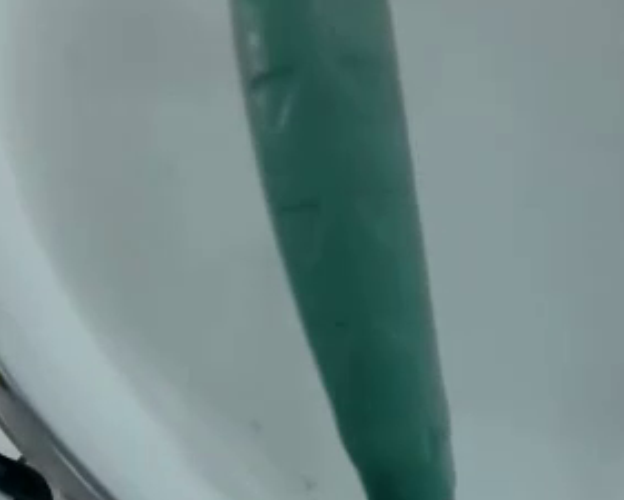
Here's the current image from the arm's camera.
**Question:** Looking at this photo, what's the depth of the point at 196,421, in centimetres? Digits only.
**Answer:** 26.2

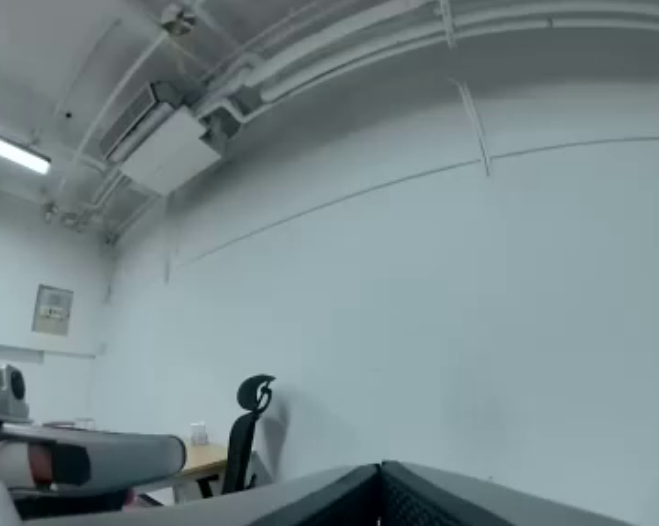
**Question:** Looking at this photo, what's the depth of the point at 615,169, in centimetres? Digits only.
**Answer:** 93.8

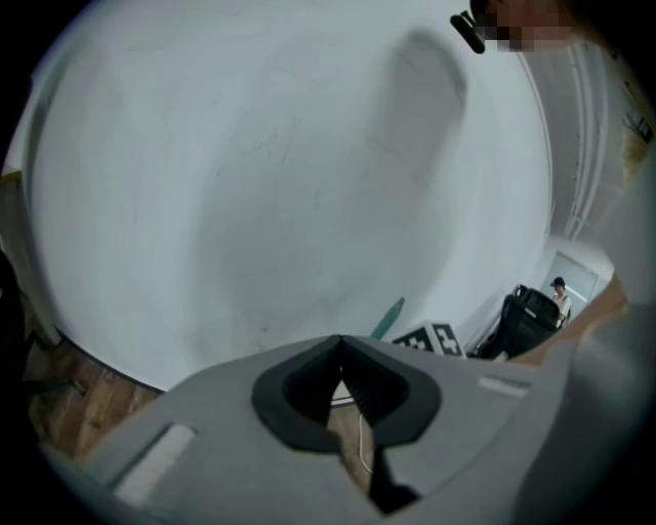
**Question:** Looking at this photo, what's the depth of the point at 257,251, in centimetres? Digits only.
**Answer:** 22.9

